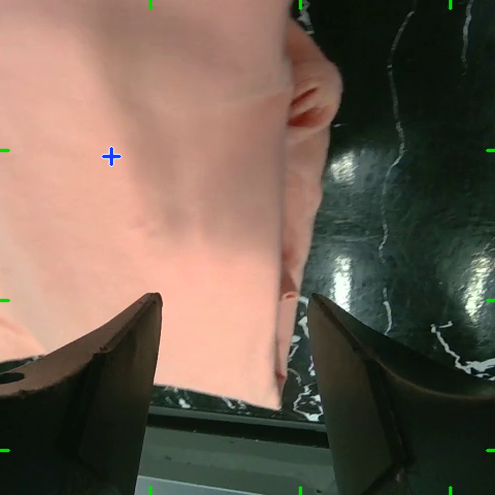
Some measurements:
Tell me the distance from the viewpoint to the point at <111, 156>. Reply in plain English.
15.8 cm or so.

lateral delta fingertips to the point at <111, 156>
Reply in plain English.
Close to 4.7 cm left.

